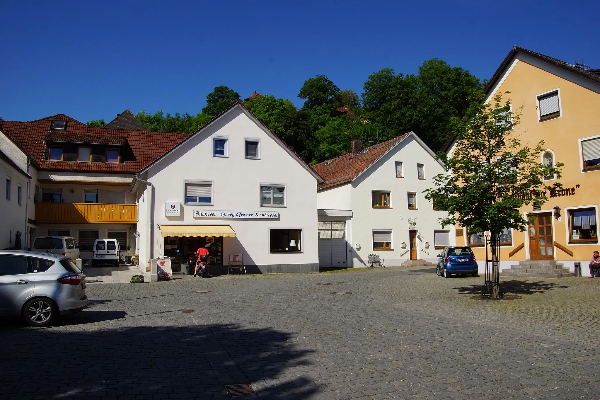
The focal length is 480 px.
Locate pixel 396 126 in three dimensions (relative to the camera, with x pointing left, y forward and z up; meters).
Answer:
(-10.34, 51.25, 7.88)

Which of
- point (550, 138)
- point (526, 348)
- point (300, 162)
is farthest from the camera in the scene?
point (300, 162)

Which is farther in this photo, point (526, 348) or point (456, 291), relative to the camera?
point (456, 291)

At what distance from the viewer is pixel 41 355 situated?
7.55m

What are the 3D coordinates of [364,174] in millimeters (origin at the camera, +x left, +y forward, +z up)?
(-4622, 34344, 1803)

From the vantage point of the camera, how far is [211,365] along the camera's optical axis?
7.12 metres

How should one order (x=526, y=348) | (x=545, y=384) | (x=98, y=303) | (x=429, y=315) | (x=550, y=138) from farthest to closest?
1. (x=550, y=138)
2. (x=98, y=303)
3. (x=429, y=315)
4. (x=526, y=348)
5. (x=545, y=384)

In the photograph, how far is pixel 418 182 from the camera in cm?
3691

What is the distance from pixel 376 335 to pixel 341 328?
3.13 feet

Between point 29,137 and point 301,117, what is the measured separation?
28.8 meters

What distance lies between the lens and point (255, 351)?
802 cm

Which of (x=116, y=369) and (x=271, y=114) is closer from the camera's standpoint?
(x=116, y=369)

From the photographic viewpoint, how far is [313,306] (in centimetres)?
1358

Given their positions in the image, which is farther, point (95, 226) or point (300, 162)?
point (95, 226)

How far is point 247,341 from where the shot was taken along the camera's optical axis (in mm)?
8812

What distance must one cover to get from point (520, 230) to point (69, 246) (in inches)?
854

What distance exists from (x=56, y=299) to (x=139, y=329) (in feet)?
6.24

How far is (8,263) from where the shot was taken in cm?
1019

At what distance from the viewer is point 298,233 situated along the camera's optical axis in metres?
28.8

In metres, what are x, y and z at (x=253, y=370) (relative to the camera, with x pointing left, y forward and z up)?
(0.66, 6.86, -2.44)

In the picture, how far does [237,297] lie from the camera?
15.8m

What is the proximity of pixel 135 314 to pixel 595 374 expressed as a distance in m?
9.86

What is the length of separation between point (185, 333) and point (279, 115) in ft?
162
